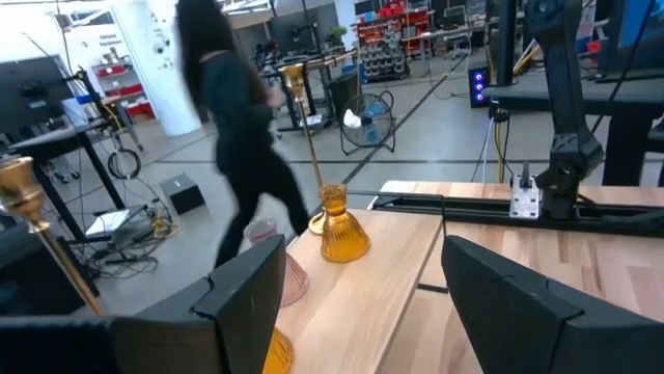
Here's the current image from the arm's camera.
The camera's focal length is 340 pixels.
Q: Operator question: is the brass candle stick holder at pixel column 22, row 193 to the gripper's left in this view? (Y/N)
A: Y
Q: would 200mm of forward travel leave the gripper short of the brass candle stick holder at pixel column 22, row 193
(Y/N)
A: N
